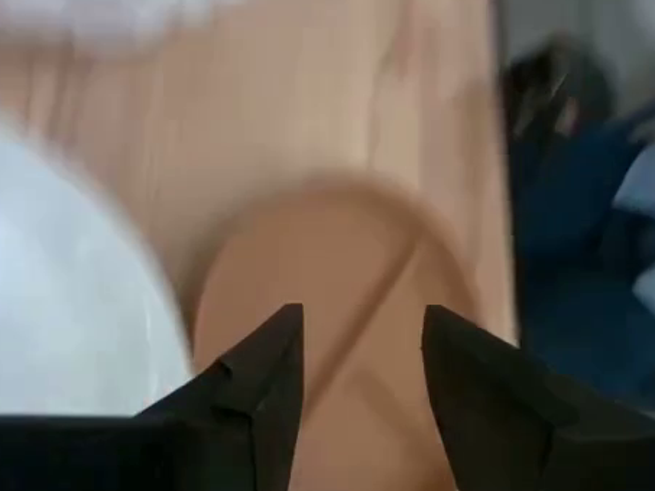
Input: What is the Euclidean distance between the spot at (341, 211) and the spot at (275, 264), in metres? Reply in plain English.
Output: Somewhere around 0.054 metres.
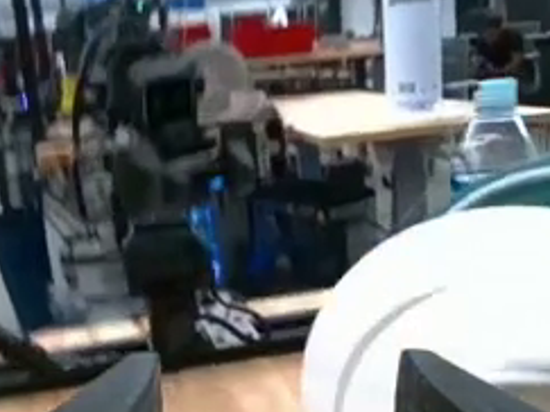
Input: What is the Euclidean distance between the spot at (281, 365) and the spot at (159, 114), in metres? Reply in plain English.
Output: Somewhere around 0.303 metres.
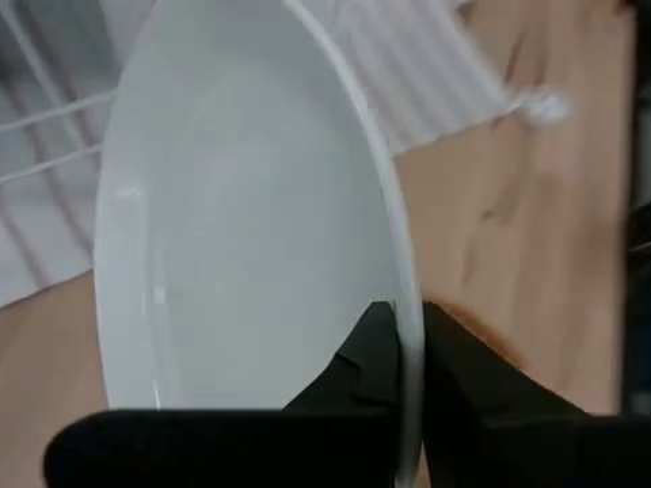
Input: What is the Euclidean distance between the spot at (391, 71) and the spot at (41, 138), in metres? Reply in plain English.
Output: Somewhere around 0.283 metres.
